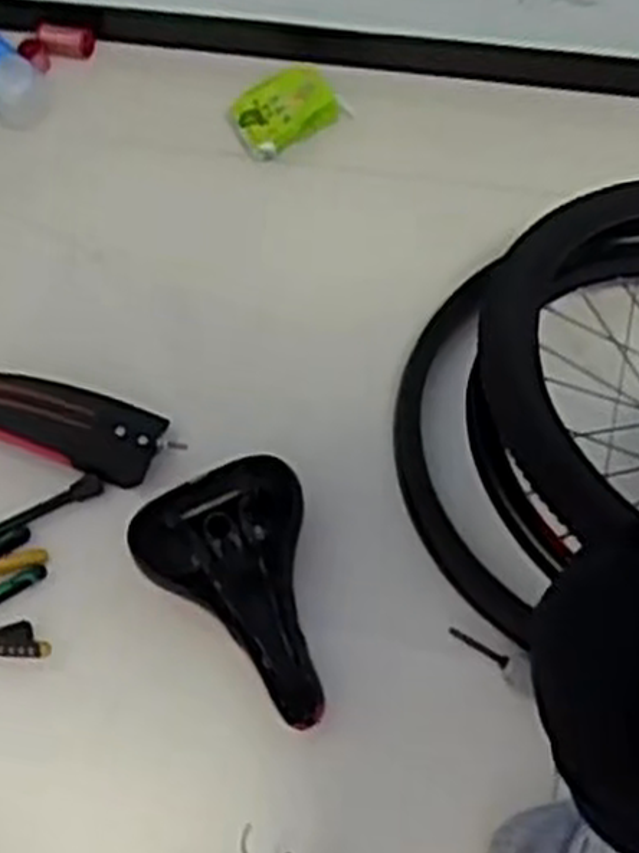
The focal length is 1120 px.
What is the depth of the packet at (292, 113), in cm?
121.9
